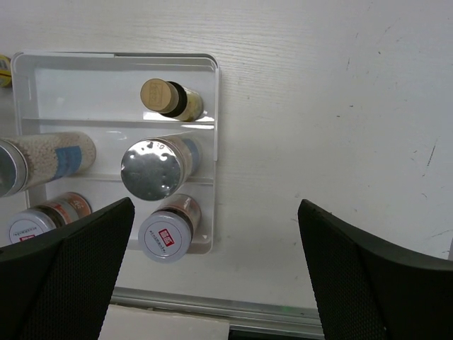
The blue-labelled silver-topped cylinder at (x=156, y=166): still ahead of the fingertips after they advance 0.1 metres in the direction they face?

no

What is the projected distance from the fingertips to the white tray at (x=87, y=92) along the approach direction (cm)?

25.3 centimetres

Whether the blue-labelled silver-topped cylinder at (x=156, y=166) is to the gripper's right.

no

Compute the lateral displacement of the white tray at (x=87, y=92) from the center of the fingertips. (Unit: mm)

193 millimetres to the left

